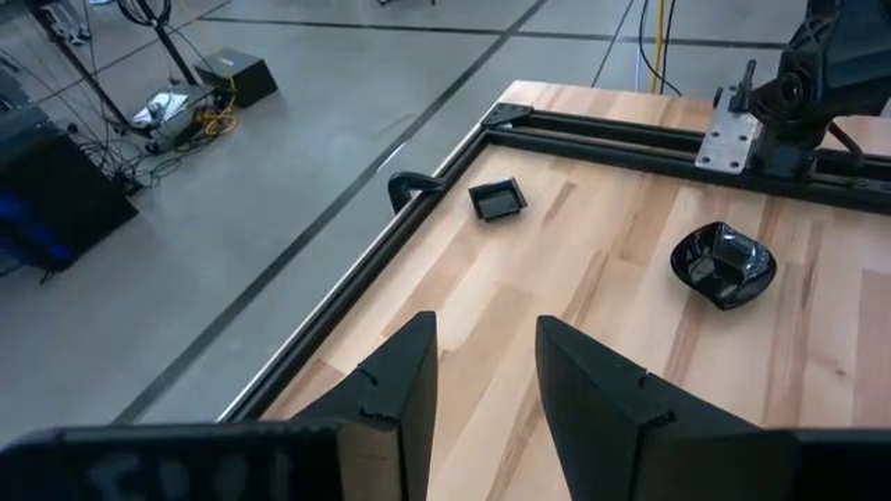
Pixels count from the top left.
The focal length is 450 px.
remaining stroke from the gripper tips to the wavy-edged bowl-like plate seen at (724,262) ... 30.2 centimetres
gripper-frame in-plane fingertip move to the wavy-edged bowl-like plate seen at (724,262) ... 25.0 centimetres right, then 9.7 centimetres down
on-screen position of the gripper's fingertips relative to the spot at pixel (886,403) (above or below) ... above
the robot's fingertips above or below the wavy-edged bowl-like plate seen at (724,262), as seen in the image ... below
